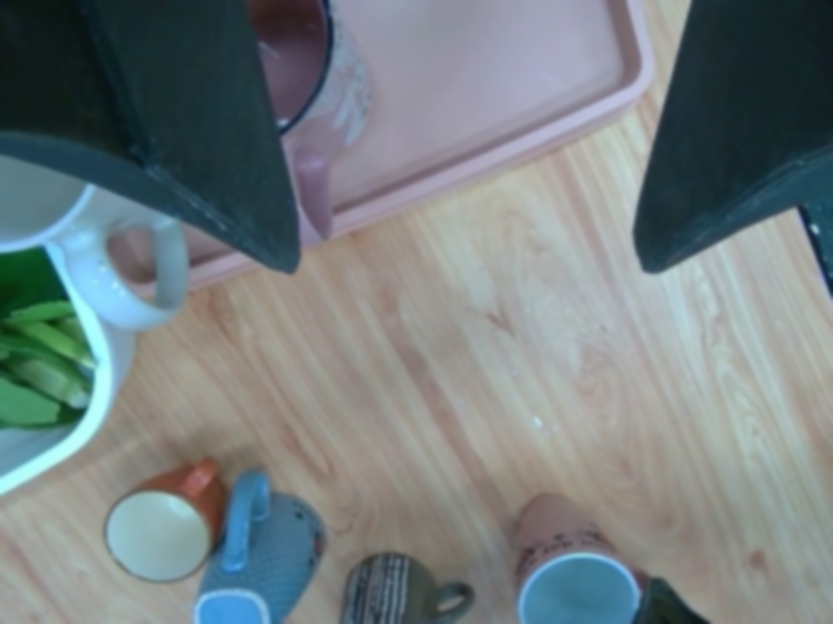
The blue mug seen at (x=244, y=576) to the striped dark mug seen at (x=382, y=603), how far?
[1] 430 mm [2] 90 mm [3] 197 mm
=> [2] 90 mm
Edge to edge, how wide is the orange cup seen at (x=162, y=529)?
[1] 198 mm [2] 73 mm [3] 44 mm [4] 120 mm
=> [2] 73 mm
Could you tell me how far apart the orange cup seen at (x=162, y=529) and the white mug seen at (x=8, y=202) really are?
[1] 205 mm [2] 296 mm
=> [1] 205 mm
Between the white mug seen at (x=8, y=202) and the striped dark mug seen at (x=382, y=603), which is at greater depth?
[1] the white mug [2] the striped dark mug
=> [2] the striped dark mug
